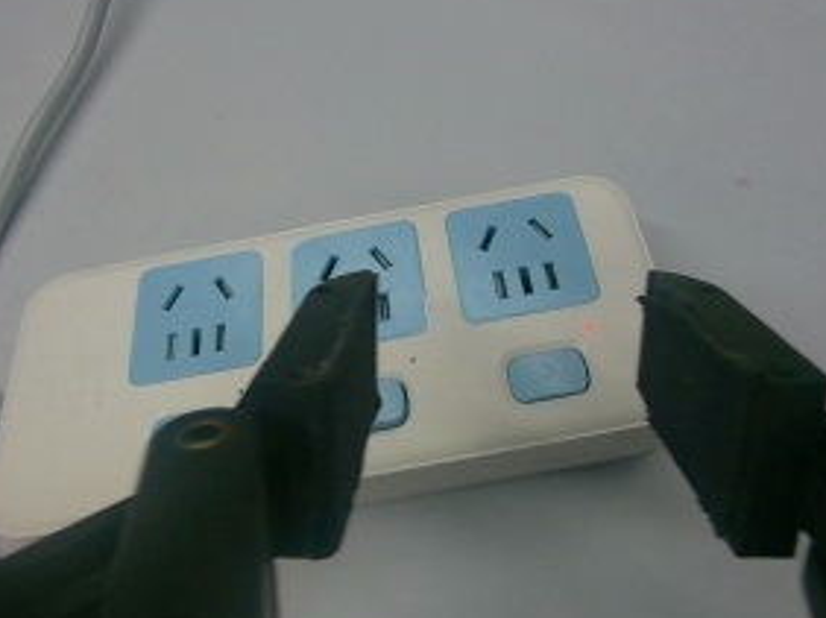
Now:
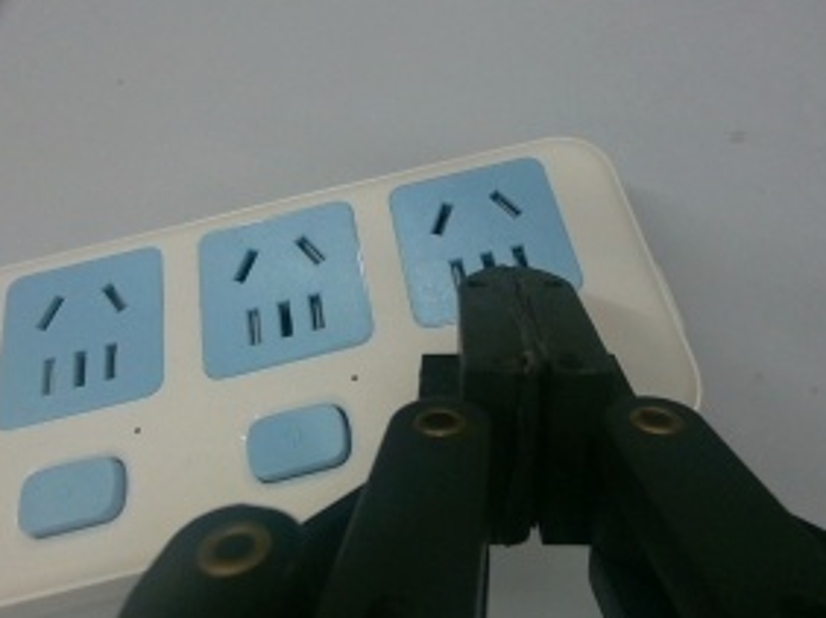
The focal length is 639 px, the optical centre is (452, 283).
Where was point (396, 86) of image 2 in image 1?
[453, 127]
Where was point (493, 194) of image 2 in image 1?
[530, 220]
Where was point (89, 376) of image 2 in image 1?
[203, 348]
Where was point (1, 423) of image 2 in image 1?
[135, 380]
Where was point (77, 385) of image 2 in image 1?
[194, 354]
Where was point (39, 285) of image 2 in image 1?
[164, 276]
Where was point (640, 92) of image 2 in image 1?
[661, 140]
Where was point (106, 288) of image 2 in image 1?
[217, 280]
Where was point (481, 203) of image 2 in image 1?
[520, 227]
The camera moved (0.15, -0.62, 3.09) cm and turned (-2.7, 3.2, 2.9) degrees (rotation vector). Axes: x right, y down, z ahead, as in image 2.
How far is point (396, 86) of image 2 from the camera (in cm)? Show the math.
Match in image 1: (453, 127)
Lens distortion: small
With the camera's turn undone = (453, 127) rotated by (2.7, -3.2, -2.9) degrees = (408, 95)
Parallax in x = 408 - 396 = 12 px
Pixels from centre = 408 - 452 = -44 px
Depth = (focal length * move right - pixels from centre * move ahead) / parallax = (639 * 0.15 - (-44) * 3.09) / 12 = (95.85 - (-135.96)) / 12 = 231.81 / 12 = 19.3 cm
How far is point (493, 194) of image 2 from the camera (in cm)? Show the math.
Match in image 1: (530, 220)
Lens distortion: small
With the camera's turn undone = (530, 220) rotated by (2.7, -3.2, -2.9) degrees = (490, 187)
Parallax in y = 187 - 194 = -7 px, too small to triangulate
Depth: about 13.5 cm
